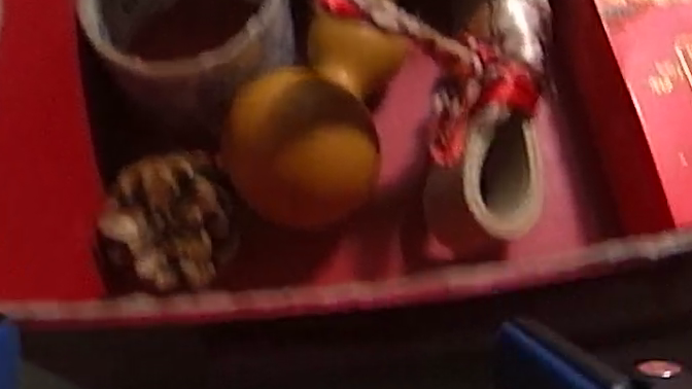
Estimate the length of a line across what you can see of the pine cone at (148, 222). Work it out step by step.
Physical span ≈ 4.9 cm
Edges: (98, 224), (232, 221)
Span in the image = √((232 − 98)² + (224 − 221)²) = 134 px
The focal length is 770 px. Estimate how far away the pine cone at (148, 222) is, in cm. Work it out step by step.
Depth = focal length × physical span ÷ span in the image = 770 × 4.9 ÷ 134 = 28.2 cm
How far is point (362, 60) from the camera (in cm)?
29.6
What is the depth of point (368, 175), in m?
0.270
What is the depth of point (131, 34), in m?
0.348
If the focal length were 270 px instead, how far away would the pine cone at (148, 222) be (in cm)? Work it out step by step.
Depth = focal length × physical span ÷ span in the image = 270 × 4.9 ÷ 134 = 9.9 cm
